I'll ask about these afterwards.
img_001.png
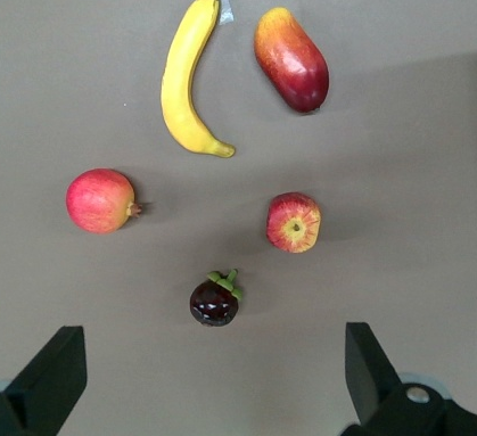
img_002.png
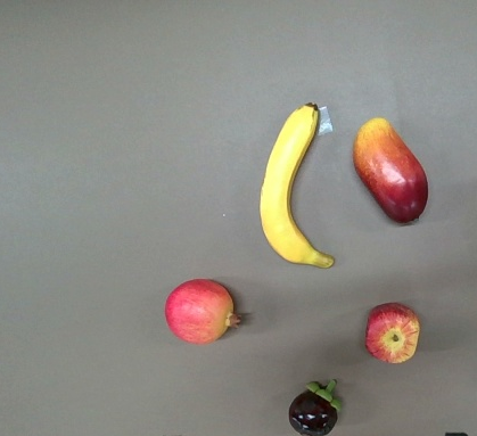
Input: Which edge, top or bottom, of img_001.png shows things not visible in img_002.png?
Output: Bottom
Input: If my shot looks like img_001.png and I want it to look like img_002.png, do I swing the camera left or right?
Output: Left
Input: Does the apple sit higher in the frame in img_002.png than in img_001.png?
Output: No
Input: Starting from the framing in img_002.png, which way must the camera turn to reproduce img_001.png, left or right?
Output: Right
